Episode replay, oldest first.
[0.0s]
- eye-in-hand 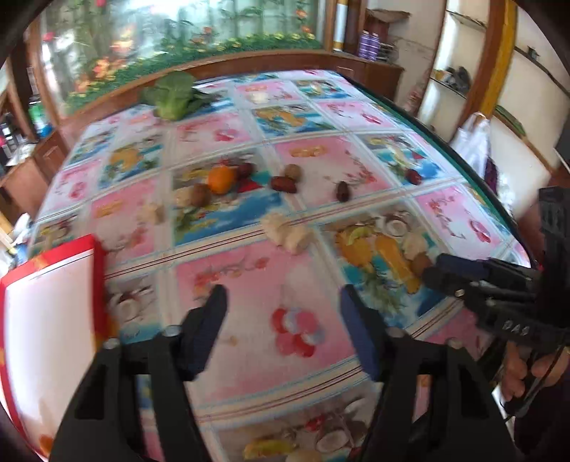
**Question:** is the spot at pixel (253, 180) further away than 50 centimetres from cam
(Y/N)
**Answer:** N

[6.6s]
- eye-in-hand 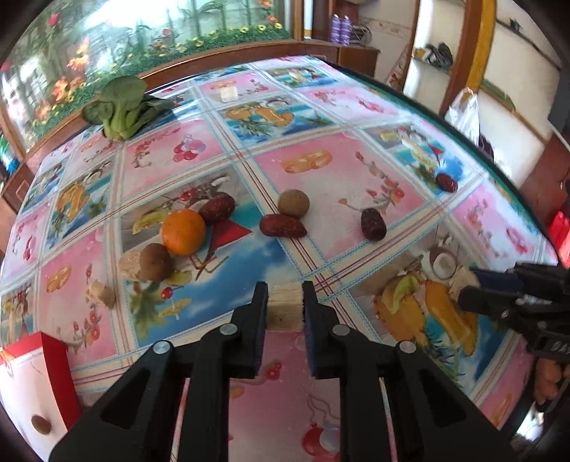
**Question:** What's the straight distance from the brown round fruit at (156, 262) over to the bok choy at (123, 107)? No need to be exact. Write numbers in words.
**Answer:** Twenty-seven centimetres

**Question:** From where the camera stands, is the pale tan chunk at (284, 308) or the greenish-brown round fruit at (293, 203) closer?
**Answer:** The pale tan chunk

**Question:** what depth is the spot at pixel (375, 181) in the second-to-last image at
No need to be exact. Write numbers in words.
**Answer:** Twenty-six centimetres

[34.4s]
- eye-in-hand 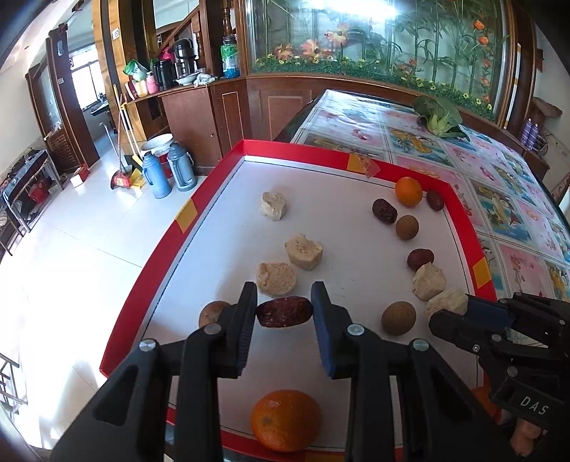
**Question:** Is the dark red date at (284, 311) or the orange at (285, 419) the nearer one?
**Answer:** The orange

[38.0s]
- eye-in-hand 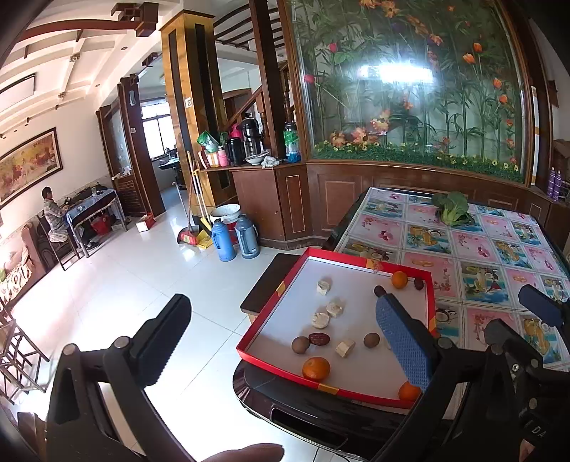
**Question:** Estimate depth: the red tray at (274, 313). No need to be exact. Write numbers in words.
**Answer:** Thirty-four centimetres

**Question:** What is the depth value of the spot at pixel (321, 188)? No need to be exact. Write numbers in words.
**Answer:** One hundred sixty centimetres

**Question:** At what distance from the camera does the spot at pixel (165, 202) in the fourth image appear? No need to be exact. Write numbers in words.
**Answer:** Three hundred fifty-eight centimetres

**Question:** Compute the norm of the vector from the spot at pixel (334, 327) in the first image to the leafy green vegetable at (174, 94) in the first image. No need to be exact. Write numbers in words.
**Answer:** Forty-five centimetres

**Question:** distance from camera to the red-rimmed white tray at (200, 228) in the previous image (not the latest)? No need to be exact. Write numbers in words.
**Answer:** Eighteen centimetres

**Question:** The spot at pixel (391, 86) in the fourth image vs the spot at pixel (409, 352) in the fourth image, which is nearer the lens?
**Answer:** The spot at pixel (409, 352) in the fourth image

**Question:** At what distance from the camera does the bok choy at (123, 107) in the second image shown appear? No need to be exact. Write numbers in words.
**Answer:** Twenty-two centimetres

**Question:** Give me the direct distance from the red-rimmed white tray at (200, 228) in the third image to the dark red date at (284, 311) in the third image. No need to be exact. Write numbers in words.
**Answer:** Eleven centimetres

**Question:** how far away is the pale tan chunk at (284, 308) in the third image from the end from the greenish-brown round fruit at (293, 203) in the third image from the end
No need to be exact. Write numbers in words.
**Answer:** Seven centimetres

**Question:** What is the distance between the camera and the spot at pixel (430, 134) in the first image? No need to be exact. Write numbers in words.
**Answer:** Thirty-five centimetres

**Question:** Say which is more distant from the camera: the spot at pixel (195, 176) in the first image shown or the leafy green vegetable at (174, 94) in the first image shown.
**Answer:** The leafy green vegetable at (174, 94) in the first image shown

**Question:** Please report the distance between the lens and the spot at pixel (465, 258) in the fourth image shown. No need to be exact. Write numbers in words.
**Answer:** Thirty-eight centimetres

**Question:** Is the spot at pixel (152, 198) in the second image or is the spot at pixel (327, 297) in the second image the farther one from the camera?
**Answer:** The spot at pixel (152, 198) in the second image

